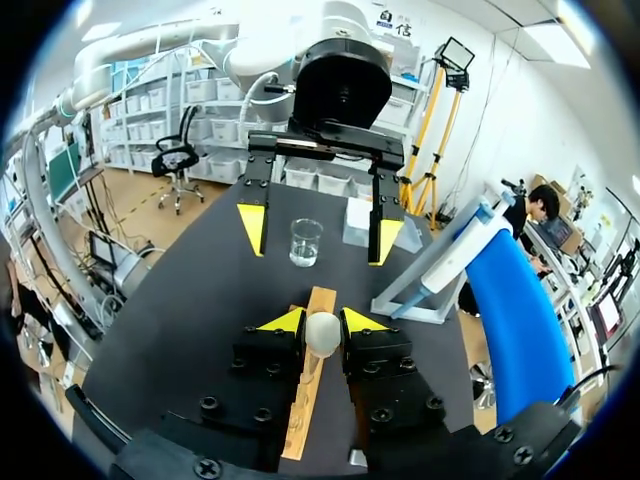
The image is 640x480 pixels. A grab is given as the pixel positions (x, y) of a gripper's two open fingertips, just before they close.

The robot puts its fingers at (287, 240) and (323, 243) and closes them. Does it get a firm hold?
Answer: Yes

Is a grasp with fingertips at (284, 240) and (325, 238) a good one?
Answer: Yes

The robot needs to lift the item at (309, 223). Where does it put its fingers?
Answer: [[285, 237], [325, 242]]

